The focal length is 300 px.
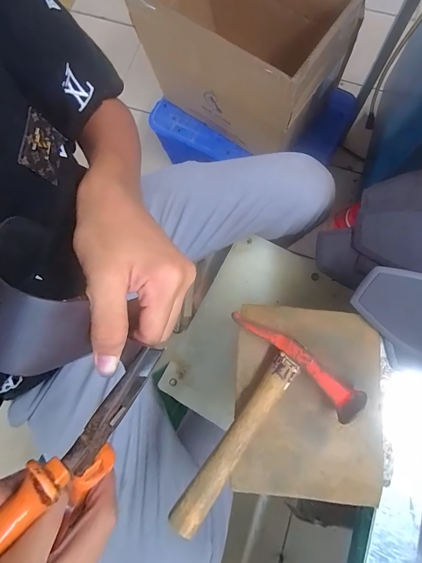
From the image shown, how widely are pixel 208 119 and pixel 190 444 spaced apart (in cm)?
81.5

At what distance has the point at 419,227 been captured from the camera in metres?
0.308

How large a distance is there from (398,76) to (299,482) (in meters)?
1.048

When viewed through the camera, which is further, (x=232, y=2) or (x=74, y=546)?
(x=232, y=2)

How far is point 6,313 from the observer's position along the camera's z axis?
177 millimetres

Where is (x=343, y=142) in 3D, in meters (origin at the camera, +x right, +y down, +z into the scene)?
(0.536, -0.563, 1.084)

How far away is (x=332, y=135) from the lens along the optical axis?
0.965m

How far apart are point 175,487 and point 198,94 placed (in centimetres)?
84.5

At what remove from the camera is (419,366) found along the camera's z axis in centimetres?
30.6

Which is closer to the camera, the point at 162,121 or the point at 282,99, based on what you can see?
the point at 282,99

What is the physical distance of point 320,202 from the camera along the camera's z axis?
414 mm

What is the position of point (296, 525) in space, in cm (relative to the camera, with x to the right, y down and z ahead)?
(30.9, 81.5, 114.2)

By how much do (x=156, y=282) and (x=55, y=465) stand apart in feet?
0.357

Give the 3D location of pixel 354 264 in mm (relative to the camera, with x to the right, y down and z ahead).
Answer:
(178, -23, 351)

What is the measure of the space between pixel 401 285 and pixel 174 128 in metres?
0.859

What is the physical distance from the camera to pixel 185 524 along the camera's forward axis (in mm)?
323

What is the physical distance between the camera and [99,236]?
204 millimetres

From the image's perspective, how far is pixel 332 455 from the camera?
31.7 centimetres

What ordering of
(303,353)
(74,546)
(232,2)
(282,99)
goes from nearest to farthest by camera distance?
(74,546), (303,353), (282,99), (232,2)

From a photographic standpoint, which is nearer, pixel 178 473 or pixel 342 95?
pixel 178 473

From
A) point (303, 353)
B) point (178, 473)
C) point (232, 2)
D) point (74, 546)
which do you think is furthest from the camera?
point (232, 2)

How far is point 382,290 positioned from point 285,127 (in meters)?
0.490

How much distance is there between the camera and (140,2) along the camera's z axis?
0.579 m
